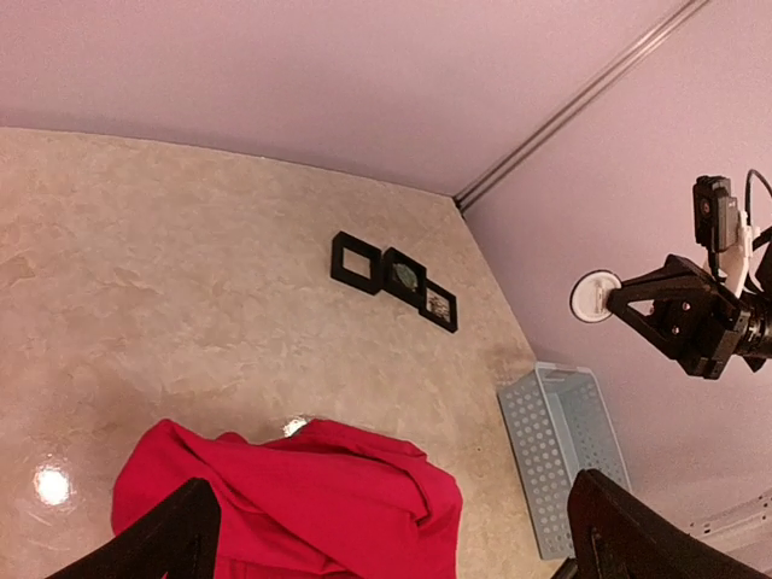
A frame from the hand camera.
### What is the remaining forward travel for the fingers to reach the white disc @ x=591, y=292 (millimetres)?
193

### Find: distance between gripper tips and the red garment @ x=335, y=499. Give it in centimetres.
22.9

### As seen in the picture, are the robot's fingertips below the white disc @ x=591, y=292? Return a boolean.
true

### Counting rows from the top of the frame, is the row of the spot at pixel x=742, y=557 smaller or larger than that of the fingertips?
larger

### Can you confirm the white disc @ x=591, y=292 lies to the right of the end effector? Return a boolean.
true

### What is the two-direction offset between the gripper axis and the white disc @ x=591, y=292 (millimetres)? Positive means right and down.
[149, 36]

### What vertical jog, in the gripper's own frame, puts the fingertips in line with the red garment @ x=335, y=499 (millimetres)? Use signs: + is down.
182

